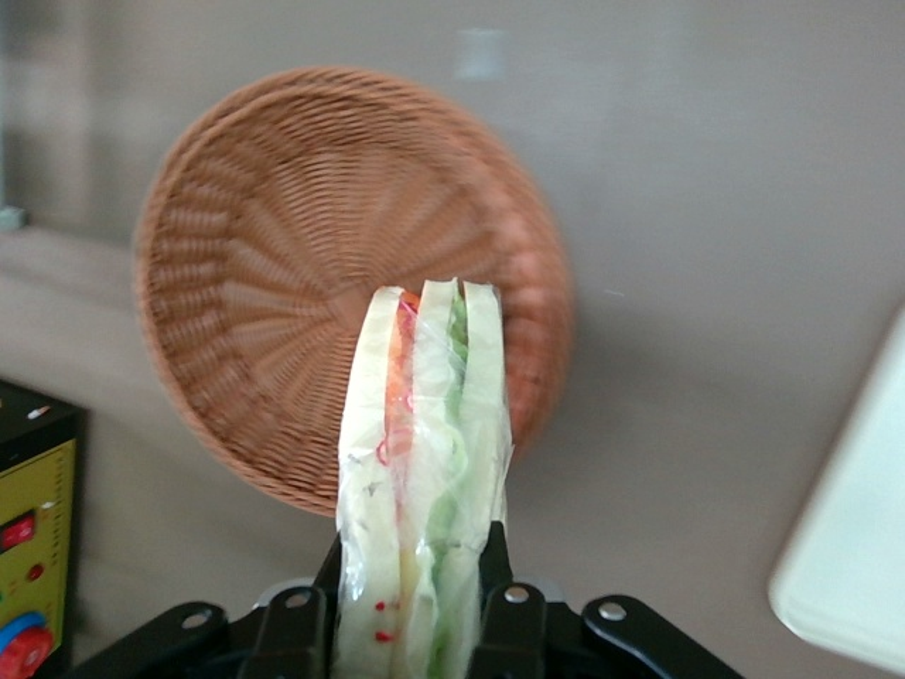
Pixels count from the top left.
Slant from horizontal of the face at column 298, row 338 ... 2°
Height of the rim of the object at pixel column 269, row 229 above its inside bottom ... 46 mm
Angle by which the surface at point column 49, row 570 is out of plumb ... 1°
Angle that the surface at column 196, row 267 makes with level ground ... 56°
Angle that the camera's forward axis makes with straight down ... 17°
